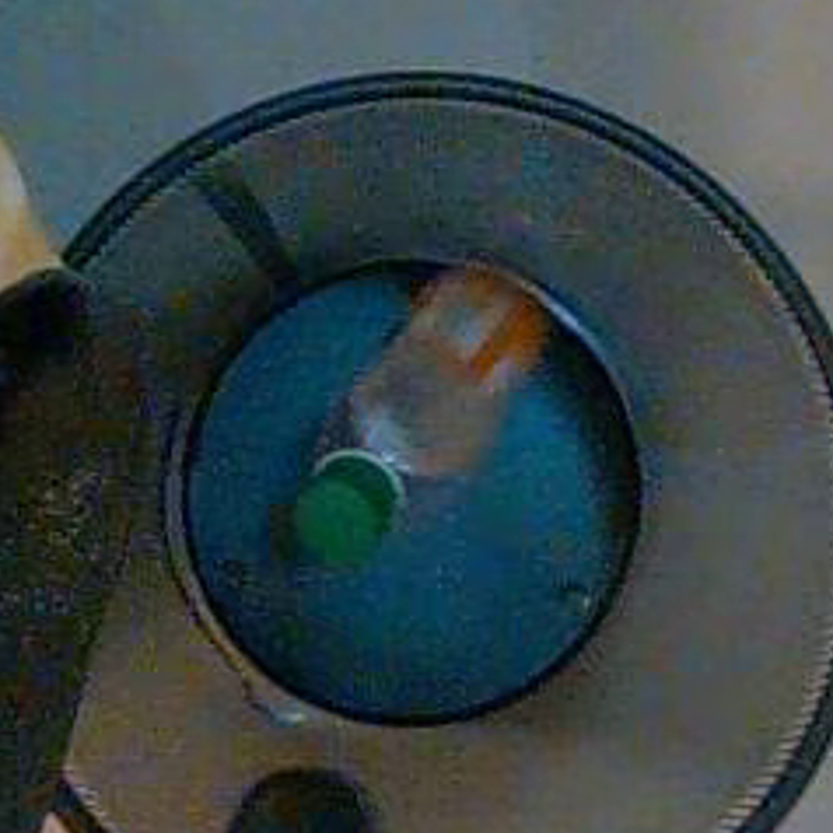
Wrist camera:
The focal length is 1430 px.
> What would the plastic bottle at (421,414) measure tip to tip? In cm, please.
Around 15.0cm.
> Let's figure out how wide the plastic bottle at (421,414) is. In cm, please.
Around 6.4cm.
